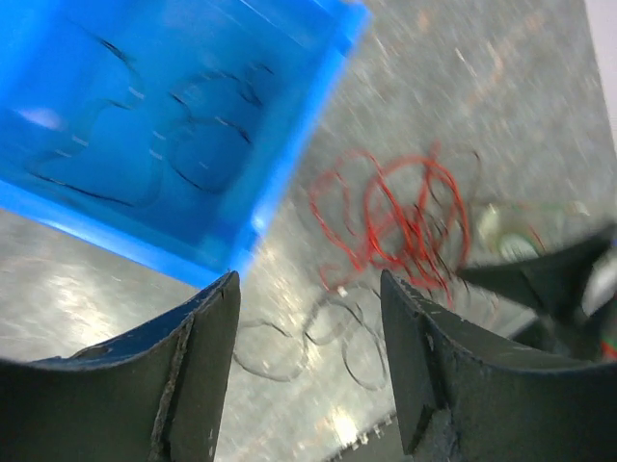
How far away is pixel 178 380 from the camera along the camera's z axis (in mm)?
80

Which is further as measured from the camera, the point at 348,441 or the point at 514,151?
the point at 514,151

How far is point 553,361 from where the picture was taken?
6.2 centimetres

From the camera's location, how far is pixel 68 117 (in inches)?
10.52

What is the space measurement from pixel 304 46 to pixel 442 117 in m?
0.169

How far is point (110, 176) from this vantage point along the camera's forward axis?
0.281 meters

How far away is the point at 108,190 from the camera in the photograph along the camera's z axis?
282 millimetres

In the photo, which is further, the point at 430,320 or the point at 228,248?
the point at 228,248

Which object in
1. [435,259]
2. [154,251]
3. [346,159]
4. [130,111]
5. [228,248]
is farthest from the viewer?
[435,259]

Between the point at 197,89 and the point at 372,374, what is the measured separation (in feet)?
1.037

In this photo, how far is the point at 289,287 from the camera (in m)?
0.348

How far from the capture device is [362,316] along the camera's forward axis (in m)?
0.379

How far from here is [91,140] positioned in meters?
0.274

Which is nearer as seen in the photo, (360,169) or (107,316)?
(107,316)

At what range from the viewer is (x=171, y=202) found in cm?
30.1

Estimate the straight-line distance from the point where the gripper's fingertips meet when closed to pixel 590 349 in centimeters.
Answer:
16.4

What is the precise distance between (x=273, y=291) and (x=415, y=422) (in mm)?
253

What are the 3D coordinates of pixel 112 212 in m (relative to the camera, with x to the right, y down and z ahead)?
(-0.152, -0.015, 0.283)

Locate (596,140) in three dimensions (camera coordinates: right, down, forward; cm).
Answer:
(38.3, -12.5, 50.9)

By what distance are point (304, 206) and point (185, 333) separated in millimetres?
267

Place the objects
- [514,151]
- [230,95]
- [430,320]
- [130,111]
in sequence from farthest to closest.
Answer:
[514,151]
[230,95]
[130,111]
[430,320]

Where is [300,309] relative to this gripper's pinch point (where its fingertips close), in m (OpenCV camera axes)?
(-0.011, 0.053, 0.204)

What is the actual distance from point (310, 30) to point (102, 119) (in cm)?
17.8

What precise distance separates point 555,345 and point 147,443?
27.7cm

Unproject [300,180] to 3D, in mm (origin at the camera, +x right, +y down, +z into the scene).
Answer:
(-13, -47, 345)

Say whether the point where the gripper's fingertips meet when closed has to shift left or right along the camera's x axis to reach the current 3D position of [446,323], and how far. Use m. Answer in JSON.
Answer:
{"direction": "right", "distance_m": 0.034}

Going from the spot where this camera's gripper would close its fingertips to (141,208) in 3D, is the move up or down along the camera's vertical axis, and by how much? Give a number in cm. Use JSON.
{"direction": "up", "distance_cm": 3.8}
